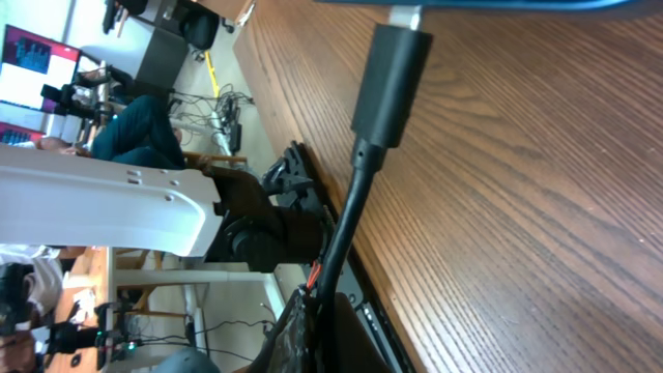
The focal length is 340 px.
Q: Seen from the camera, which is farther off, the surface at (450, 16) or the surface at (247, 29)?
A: The surface at (247, 29).
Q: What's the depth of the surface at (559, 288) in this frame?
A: 23.9 centimetres.
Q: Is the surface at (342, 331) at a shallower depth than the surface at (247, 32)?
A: Yes.
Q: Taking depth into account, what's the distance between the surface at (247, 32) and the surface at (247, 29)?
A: 0.9 centimetres.
